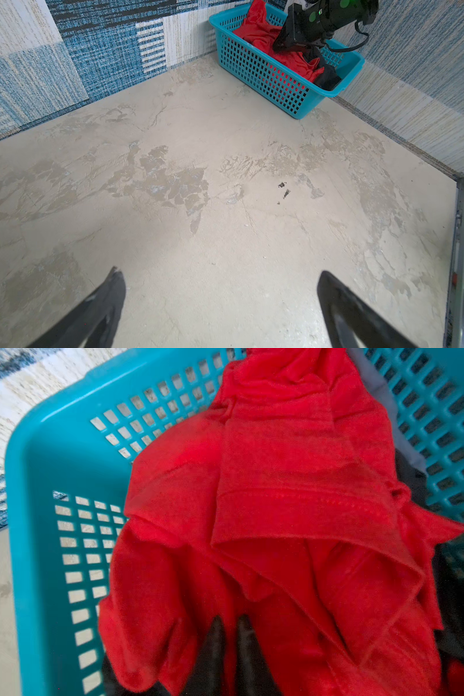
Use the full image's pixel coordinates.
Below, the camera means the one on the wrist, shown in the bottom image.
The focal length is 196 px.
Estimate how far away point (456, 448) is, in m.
0.114
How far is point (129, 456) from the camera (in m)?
0.170
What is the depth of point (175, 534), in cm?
9.5
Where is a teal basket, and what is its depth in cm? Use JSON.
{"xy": [46, 468], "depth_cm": 12.8}
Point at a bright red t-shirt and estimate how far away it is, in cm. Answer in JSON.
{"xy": [287, 484], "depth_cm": 9.6}
